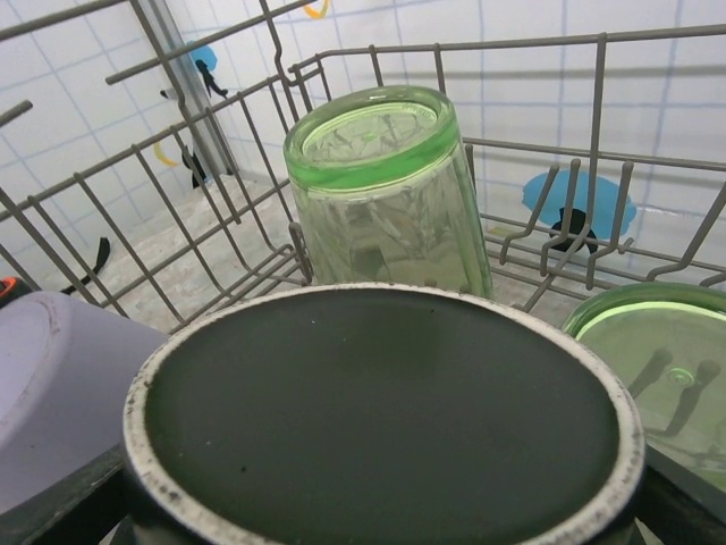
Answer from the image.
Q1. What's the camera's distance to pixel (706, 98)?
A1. 0.260 metres

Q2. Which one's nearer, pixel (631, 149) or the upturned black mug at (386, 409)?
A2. The upturned black mug at (386, 409)

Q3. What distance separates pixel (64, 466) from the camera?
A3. 0.123 metres

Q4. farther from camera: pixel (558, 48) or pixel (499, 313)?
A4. Pixel (558, 48)

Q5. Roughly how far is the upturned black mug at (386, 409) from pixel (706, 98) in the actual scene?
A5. 0.301 metres

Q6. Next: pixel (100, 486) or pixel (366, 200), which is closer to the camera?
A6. Pixel (100, 486)

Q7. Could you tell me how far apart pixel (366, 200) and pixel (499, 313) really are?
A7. 0.056 metres

